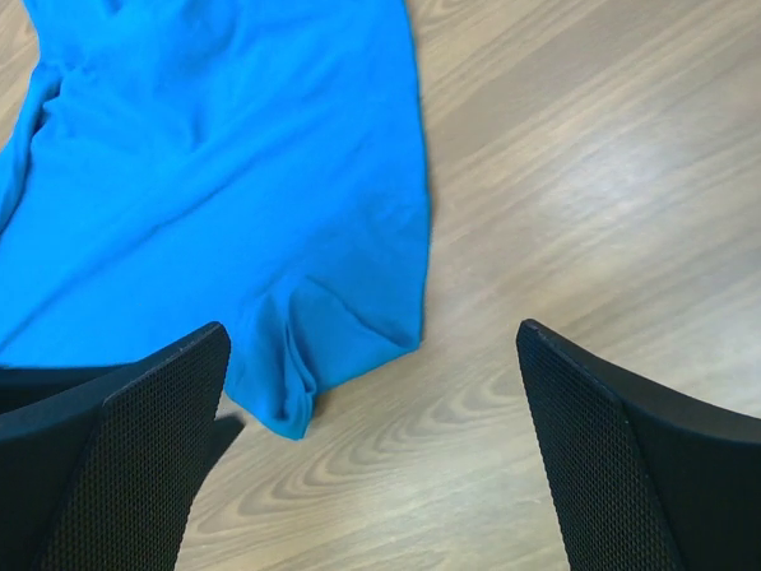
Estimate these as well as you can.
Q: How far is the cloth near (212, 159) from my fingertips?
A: approx. 261mm
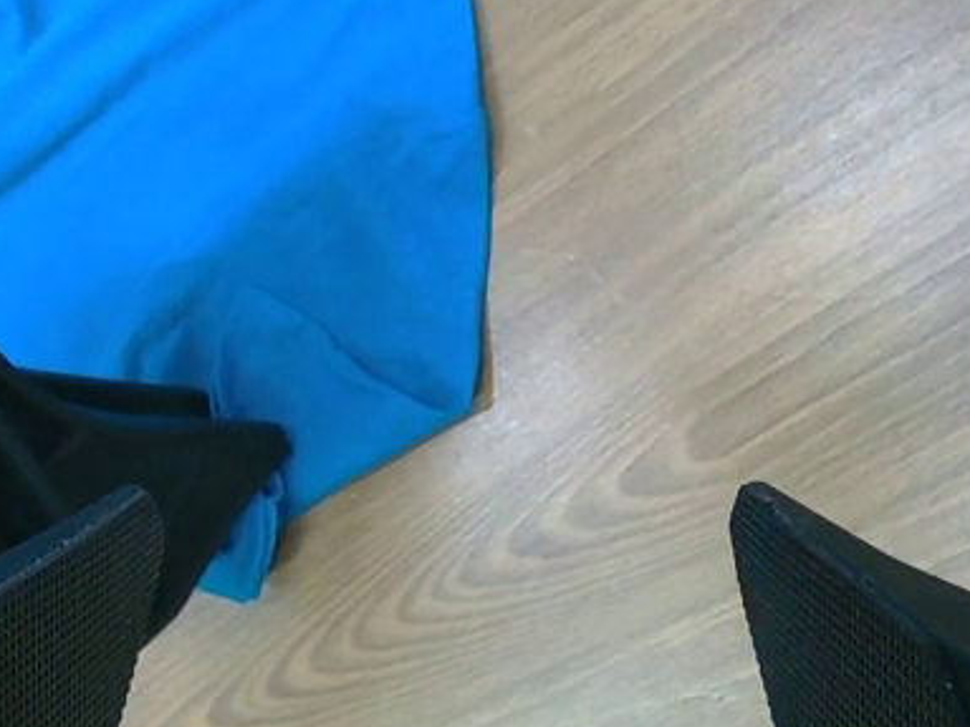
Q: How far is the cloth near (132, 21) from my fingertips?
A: approx. 271mm
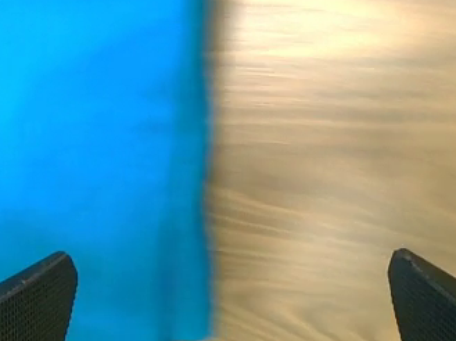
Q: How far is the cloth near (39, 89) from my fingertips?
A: approx. 178mm
